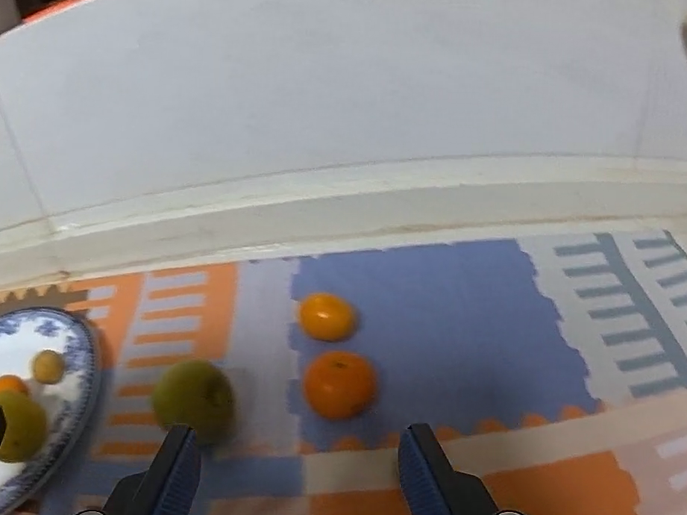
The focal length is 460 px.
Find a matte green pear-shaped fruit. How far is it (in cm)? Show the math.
Pixel: (194, 399)
Endpoints: (158, 381), (235, 417)
Span in the image = sqrt((235 - 158)^2 + (417 - 381)^2) = 85 px
Real span: about 4.8 cm
Depth = focal length * real span / span in the image = 460 * 4.8 / 85 = 26.0 cm
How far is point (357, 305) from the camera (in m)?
0.332
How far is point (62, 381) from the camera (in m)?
0.306
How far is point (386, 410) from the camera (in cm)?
26.4
